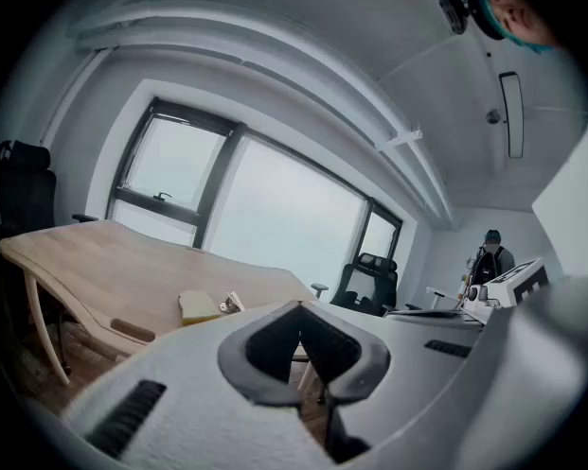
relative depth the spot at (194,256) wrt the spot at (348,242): -1.0 m
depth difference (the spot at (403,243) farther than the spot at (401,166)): 0.8 m
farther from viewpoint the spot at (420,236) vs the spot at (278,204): the spot at (420,236)
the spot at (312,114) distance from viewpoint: 1.0 m
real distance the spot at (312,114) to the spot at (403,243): 2.2 m
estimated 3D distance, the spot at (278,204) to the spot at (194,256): 0.9 m
